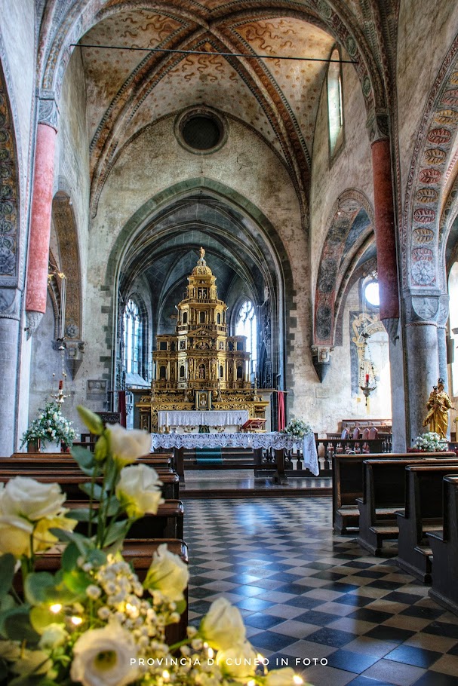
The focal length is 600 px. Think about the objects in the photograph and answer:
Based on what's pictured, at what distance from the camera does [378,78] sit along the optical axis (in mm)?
11836

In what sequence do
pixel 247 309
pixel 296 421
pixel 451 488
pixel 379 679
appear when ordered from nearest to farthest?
1. pixel 379 679
2. pixel 451 488
3. pixel 296 421
4. pixel 247 309

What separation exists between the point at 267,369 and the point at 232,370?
1788 millimetres

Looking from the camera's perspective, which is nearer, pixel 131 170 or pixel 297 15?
pixel 297 15

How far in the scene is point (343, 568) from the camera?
5277 mm

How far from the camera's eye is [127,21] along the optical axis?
15.5 m

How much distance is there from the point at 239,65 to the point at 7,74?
9751 millimetres

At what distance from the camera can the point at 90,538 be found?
3.34ft

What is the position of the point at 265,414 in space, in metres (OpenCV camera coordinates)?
(1.27, 2.54, 21.20)

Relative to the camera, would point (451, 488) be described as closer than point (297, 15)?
Yes

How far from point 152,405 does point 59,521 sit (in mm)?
20211

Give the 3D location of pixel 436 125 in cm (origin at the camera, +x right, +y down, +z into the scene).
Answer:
(348, -365, 1011)

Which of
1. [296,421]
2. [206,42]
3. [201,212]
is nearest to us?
[296,421]

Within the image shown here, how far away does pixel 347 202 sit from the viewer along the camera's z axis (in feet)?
50.6

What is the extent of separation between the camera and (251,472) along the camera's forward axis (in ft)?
47.8

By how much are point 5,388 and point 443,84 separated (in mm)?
8443

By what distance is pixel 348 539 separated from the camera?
6.60m

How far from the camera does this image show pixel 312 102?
17797 mm

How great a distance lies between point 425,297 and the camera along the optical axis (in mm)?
10867

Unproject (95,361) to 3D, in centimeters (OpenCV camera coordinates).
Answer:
(-405, 56, 1825)

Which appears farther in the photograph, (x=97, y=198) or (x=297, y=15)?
(x=97, y=198)

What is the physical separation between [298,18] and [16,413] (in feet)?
35.5

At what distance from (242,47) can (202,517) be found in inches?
521
